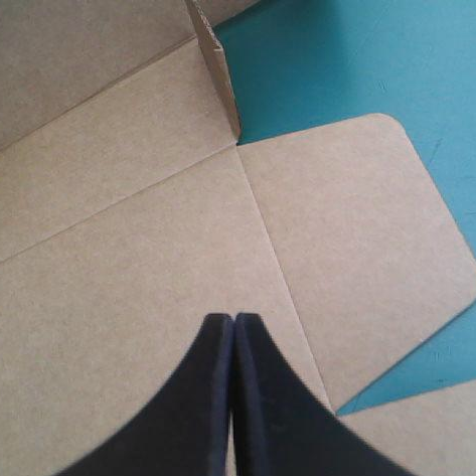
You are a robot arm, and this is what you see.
<question>To center the gripper on the flat board near x=89, y=201, go left or right?</question>
<answer>left</answer>
<question>Would the flat board near x=89, y=201 remain out ahead of the end effector after it moves 100 mm forward? (yes/no)</question>
<answer>yes</answer>
